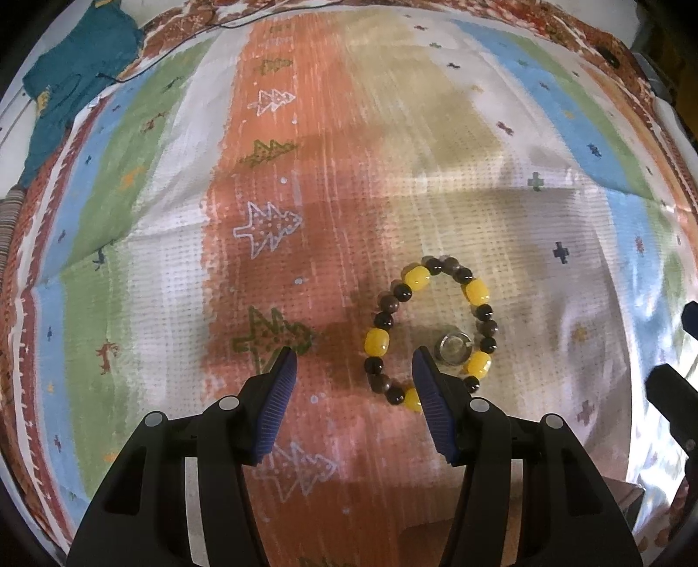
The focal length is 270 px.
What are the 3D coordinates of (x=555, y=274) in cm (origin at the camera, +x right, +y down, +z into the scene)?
(13.3, -0.8, 14.0)

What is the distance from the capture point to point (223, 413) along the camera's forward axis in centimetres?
6.9

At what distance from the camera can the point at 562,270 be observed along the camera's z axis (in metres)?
0.141

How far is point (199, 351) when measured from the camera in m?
0.128

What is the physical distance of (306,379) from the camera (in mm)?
127

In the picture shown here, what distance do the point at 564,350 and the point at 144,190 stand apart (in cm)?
33.0

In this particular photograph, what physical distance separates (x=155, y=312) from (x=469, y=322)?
187 mm

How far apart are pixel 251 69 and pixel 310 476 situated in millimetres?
349

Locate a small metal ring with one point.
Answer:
(453, 348)

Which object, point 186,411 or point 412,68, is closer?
point 186,411

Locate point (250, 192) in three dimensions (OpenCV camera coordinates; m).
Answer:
(-0.066, -0.061, 0.154)

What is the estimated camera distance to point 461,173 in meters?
0.157

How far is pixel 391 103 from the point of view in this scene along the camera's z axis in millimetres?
178

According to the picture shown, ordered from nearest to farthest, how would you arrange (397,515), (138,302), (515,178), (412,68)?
(397,515) → (138,302) → (515,178) → (412,68)

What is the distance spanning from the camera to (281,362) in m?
0.103

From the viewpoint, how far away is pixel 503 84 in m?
0.193

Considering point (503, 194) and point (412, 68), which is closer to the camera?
point (503, 194)

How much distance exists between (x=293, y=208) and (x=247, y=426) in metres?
0.123
